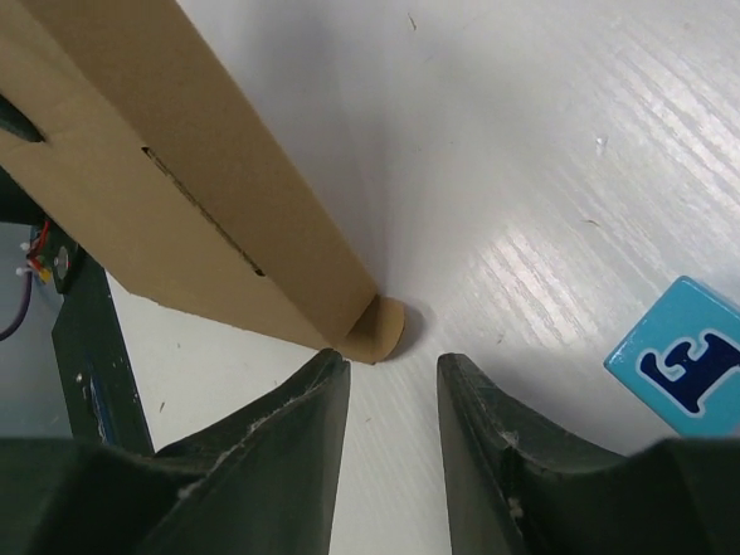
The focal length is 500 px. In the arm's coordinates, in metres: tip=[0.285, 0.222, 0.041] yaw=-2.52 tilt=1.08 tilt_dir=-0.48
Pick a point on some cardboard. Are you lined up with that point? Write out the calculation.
Cardboard: at (157, 166)
Where the gripper would land, going straight down: (455, 353)
Offset right in the picture ≈ -0.041 m
Offset up in the picture ≈ 0.055 m
Picture right, in the arm's axes = (cos(yaw), sin(yaw)) = (cos(-2.52), sin(-2.52)) = (-0.813, -0.582)
Picture up, in the arm's axes = (-sin(yaw), cos(yaw)) = (0.582, -0.813)
Move = offset right · picture right + offset up · picture up = -0.041 · (-0.813, -0.582) + 0.055 · (0.582, -0.813) = (0.065, -0.021) m
New position = tip + move = (0.285, 0.222) + (0.065, -0.021) = (0.350, 0.201) m
Length of the move = √(0.065² + (-0.021)²) = 0.068 m
Lined up (within 0.02 m)? 0.068 ≥ 0.02, so no
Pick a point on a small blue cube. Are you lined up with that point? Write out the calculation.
Small blue cube: at (697, 359)
Where the gripper would land, going straight down: (455, 353)
Offset right in the picture ≈ 0.079 m
Offset up in the picture ≈ 0.004 m
Picture right, in the arm's axes = (cos(yaw), sin(yaw)) = (cos(-2.52), sin(-2.52)) = (-0.813, -0.582)
Picture up, in the arm's axes = (-sin(yaw), cos(yaw)) = (0.582, -0.813)
Move = offset right · picture right + offset up · picture up = 0.079 · (-0.813, -0.582) + 0.004 · (0.582, -0.813) = (-0.062, -0.049) m
New position = tip + move = (0.285, 0.222) + (-0.062, -0.049) = (0.223, 0.173) m
Length of the move = √((-0.062)² + (-0.049)²) = 0.079 m
Lined up (within 0.02 m)? 0.079 ≥ 0.02, so no
